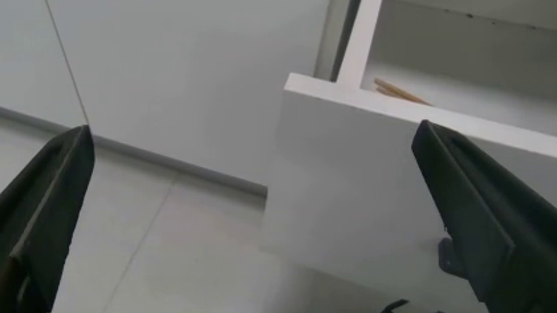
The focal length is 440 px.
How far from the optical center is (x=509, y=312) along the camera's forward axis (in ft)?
0.32

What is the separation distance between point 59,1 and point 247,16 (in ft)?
0.90

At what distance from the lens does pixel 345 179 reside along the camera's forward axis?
1.067 feet

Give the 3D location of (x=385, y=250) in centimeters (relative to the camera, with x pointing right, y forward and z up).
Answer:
(8.4, 37.3, -7.5)

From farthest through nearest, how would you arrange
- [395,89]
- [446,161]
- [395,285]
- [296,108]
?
[395,89]
[395,285]
[296,108]
[446,161]

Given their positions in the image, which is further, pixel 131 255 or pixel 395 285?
pixel 131 255

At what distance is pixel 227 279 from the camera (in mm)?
745

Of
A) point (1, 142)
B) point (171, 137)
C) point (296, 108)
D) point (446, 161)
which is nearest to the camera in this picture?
point (446, 161)

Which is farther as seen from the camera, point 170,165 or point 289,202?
point 170,165

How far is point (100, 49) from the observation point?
61.8 cm

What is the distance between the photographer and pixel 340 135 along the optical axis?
29.7cm

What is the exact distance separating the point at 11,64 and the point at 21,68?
20mm

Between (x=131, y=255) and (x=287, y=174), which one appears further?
(x=131, y=255)

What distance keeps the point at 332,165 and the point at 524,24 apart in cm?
49.6

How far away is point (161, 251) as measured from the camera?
0.76 m

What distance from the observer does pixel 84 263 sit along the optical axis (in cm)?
73.2

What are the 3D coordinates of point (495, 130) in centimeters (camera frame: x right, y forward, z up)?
(12.4, 27.4, 1.5)

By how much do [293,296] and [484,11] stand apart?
1.688ft

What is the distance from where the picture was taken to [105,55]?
2.037 ft

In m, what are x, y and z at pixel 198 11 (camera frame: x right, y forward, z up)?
(-0.100, 0.530, 0.178)

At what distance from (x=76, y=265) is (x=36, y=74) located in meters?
0.33

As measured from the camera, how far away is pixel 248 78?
1.928 ft

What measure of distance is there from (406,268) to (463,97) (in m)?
0.26
